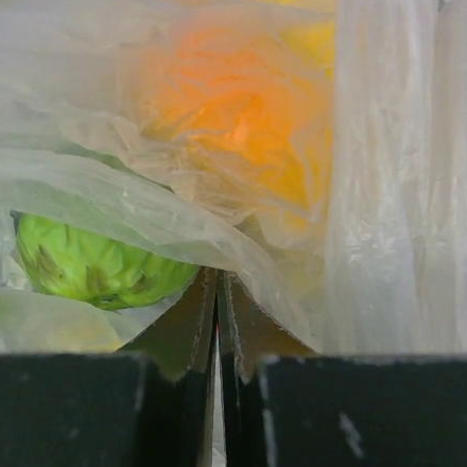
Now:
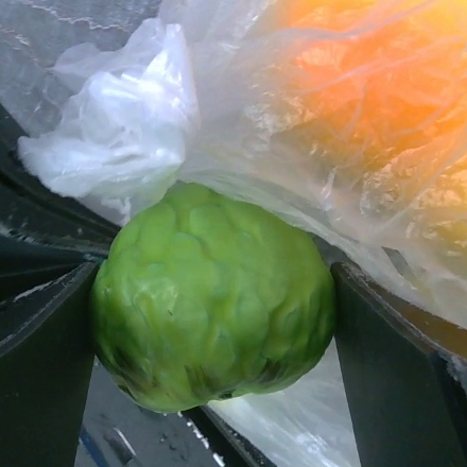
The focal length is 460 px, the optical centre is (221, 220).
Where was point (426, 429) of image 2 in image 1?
on the gripper
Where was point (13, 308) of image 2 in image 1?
on the gripper
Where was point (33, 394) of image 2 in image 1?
on the gripper
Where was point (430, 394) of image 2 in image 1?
on the gripper
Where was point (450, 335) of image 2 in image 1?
on the gripper
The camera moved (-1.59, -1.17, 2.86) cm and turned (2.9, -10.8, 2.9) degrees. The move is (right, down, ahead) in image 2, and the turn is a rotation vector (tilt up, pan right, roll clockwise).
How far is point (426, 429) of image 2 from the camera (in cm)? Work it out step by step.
In image 1: it moves with the camera, so can't triangulate
Depth by eye ~ 8.0 cm
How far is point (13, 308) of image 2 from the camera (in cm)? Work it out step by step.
In image 1: it moves with the camera, so can't triangulate
Depth by eye ~ 10.2 cm
